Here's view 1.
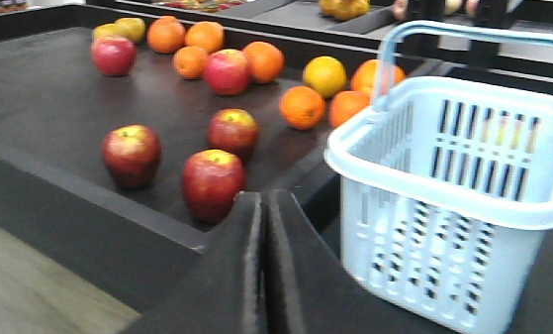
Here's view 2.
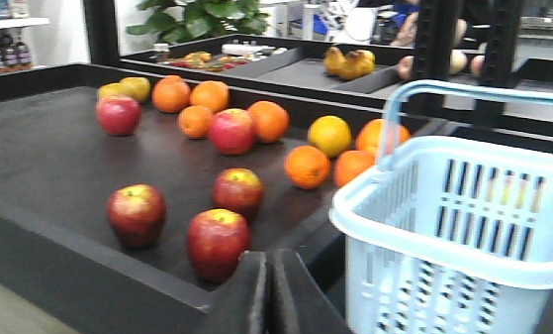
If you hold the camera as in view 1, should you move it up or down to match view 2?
up
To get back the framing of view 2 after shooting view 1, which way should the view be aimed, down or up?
up
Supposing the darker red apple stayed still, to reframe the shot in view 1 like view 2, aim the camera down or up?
up
